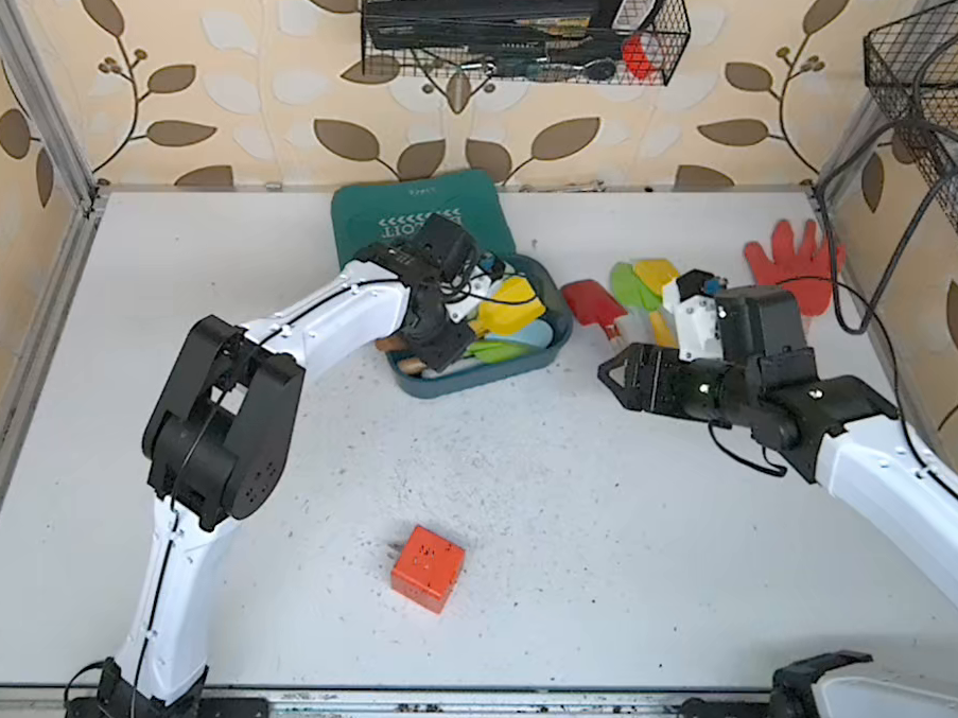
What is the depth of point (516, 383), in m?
1.012
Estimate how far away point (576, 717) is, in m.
0.773
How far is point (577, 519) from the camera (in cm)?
90.1
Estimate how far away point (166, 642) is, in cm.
62.2
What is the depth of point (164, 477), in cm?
58.1
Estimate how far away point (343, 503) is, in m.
0.917
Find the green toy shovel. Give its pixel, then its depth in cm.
(623, 275), 112.1 cm
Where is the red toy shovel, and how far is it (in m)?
(588, 298), 1.095 m
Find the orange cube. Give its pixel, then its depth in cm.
(428, 571), 80.9 cm
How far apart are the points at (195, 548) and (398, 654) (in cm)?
33.2
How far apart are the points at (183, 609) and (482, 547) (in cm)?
37.8
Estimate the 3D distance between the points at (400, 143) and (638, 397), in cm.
58.7
